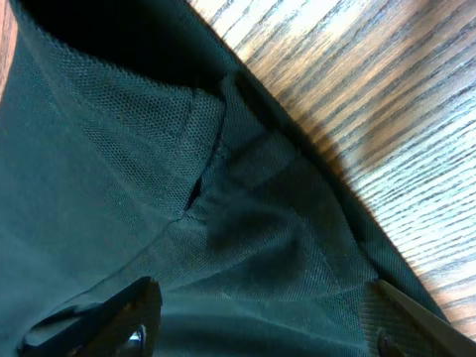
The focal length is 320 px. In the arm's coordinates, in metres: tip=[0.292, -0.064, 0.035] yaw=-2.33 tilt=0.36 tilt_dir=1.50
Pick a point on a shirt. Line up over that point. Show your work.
Shirt: at (144, 178)
Where the gripper would land: (283, 222)
Offset right in the image ≈ -0.054 m
Offset up in the image ≈ 0.011 m
Image right, in the arm's axes = (cos(yaw), sin(yaw)) = (cos(-2.33), sin(-2.33)) = (-0.688, -0.725)
Image up, in the arm's axes = (-sin(yaw), cos(yaw)) = (0.725, -0.688)
Move = offset right × image right + offset up × image up = -0.054 × (-0.688, -0.725) + 0.011 × (0.725, -0.688) = (0.045, 0.032) m
Target = tip + move = (0.292, -0.064) + (0.045, 0.032) = (0.337, -0.032) m
Distance to move = √(0.045² + 0.032²) = 0.055 m
Lined up to begin with (within 0.02 m)? 0.055 ≥ 0.02, so no
